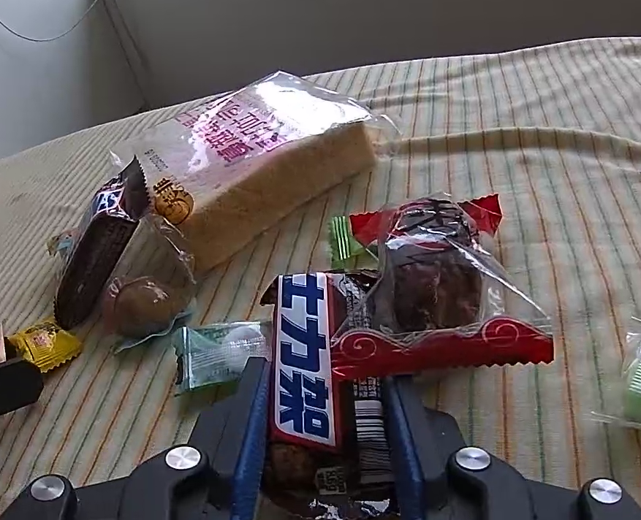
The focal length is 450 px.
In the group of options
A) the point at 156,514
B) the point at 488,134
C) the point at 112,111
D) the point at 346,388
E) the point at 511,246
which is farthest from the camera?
the point at 112,111

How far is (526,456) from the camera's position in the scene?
9.9cm

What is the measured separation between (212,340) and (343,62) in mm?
666

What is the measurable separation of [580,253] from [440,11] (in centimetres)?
61.2

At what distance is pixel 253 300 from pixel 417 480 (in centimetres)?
10.6

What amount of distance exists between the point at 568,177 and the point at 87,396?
0.22m

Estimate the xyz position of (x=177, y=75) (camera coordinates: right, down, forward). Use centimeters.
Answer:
(-27.2, -35.2, 77.9)

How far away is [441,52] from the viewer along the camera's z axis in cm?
65.5

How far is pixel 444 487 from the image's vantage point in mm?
72

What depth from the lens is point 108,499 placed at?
6.9 centimetres

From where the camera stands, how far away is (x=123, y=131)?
343 mm

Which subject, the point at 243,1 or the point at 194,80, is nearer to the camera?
the point at 243,1

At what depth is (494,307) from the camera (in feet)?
0.35

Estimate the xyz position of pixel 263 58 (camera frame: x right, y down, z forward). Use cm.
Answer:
(-9.9, -35.1, 72.3)

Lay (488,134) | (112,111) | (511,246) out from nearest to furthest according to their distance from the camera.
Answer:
(511,246) < (488,134) < (112,111)

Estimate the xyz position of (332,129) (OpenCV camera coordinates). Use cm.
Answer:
(0.5, -5.7, 19.1)

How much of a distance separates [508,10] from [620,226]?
0.60 metres

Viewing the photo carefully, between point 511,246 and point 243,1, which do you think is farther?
point 243,1

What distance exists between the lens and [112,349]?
163mm

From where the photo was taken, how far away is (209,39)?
71.6cm

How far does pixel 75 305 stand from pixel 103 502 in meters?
0.13

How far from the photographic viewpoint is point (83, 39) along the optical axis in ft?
2.13

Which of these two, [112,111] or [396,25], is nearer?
[396,25]
